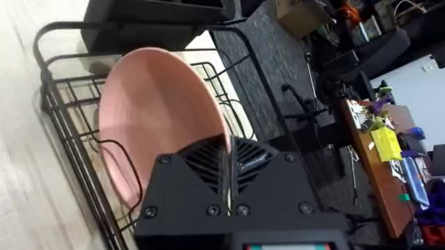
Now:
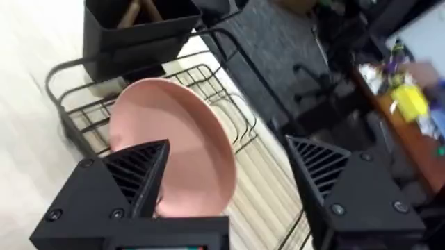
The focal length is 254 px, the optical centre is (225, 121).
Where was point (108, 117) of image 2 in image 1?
[97, 96]
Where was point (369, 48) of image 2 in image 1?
[356, 85]
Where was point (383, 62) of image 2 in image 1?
[368, 101]
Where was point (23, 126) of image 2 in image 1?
out of view
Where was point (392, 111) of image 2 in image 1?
[370, 149]
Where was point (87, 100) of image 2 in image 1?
[76, 72]
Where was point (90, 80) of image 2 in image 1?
[86, 51]
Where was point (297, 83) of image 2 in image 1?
[282, 103]
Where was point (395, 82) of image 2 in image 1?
[378, 122]
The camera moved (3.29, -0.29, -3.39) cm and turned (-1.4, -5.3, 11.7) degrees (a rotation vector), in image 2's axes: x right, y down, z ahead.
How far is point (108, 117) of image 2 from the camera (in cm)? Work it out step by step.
Same point in image 1: (97, 96)
Lens distortion: small
Corrected for the turn = (97, 96) rotated by (1.4, 5.3, -11.7) degrees = (122, 114)
Shift in x = 122 − 108 = 14 px
Pixels from centre = 122 − 225 = -103 px
Depth = (focal length × move right − pixels from centre × move ahead) / shift = (254 × 3.29 − (-103) × (-3.39)) / 14 = (835.66 − 349.17) / 14 = 486.49 / 14 = 34.7 cm
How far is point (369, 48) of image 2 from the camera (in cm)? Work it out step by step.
Same point in image 1: (356, 85)
Lens distortion: small
Corrected for the turn = (356, 85) rotated by (1.4, 5.3, -11.7) degrees = (376, 47)
Shift in x = 376 − 369 = 7 px, too small to triangulate
Depth ≈ 156.7 cm
